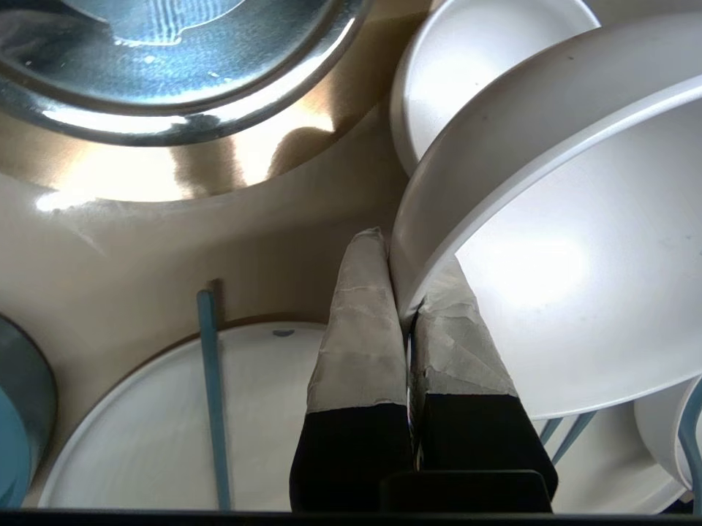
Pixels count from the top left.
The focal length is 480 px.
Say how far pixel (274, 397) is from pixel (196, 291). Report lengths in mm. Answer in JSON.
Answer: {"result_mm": 75}
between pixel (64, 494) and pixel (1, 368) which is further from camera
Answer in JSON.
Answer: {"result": "pixel (64, 494)"}
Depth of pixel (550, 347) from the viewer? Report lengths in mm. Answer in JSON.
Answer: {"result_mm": 189}
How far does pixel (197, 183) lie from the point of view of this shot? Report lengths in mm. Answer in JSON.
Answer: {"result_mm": 231}
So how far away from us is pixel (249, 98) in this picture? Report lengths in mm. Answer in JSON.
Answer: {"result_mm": 226}
